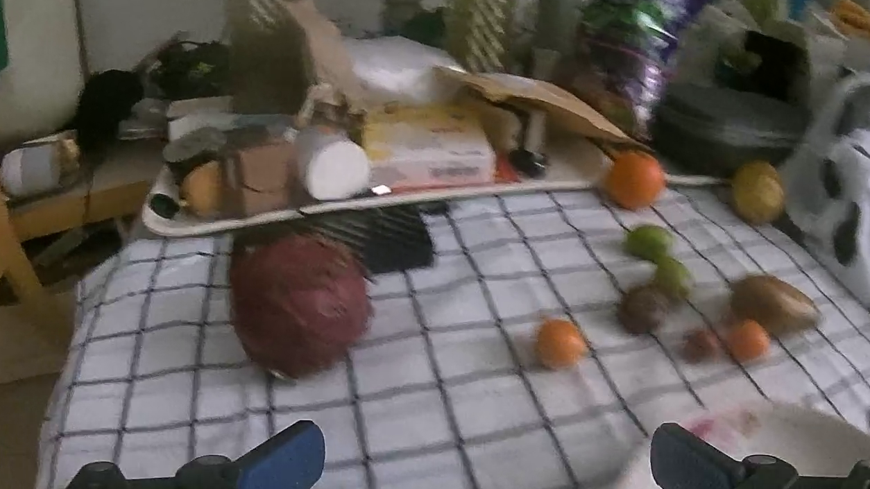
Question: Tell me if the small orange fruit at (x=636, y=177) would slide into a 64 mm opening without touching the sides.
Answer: Yes.

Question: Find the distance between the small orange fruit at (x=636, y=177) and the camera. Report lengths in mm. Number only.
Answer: 417

